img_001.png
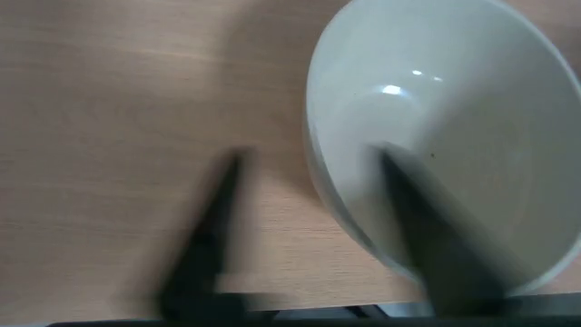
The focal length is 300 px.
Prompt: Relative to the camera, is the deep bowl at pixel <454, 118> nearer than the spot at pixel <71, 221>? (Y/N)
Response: N

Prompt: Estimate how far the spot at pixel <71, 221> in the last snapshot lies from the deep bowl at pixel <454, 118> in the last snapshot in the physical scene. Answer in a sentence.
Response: I get 221 mm.

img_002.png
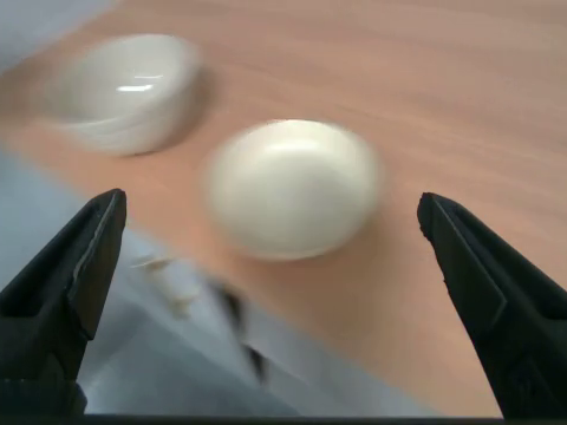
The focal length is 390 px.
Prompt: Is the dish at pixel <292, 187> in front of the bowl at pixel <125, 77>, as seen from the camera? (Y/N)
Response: Y

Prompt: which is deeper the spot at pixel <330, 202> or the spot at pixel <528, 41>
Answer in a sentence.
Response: It's the spot at pixel <528, 41>.

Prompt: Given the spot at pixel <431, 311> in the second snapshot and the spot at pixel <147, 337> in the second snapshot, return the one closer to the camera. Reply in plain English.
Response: The spot at pixel <431, 311> in the second snapshot, I think.

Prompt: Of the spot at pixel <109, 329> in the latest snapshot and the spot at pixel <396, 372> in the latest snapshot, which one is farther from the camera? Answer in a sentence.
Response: I'd go with the spot at pixel <109, 329> in the latest snapshot.

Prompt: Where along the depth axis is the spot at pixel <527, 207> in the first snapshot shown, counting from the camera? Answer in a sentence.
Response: That's 155 mm.

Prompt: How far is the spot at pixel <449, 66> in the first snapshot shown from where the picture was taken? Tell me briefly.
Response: 175 mm.

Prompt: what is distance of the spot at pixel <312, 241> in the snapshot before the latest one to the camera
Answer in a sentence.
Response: That's 153 mm.

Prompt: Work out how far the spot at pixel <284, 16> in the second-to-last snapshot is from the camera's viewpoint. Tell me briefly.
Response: 182 mm from the camera.

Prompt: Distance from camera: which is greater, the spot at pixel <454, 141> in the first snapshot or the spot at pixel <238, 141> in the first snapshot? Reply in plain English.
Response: Looks like the spot at pixel <454, 141> in the first snapshot.

